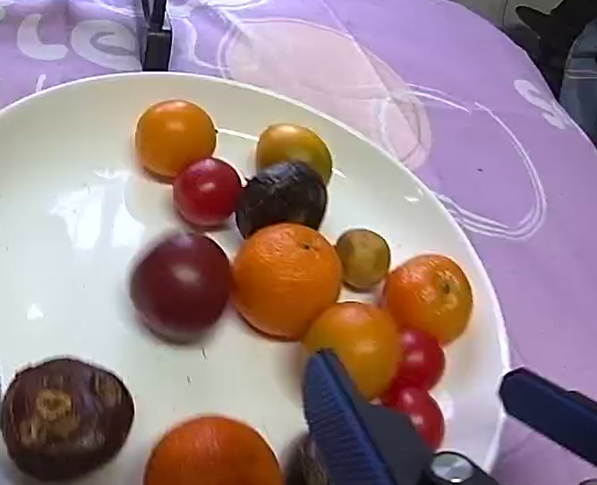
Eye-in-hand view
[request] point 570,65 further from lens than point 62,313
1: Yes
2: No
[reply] 1
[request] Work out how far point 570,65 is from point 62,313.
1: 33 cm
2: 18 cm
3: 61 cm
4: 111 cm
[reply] 4
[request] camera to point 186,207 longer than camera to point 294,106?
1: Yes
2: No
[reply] 2
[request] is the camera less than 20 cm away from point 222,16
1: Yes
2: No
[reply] 2
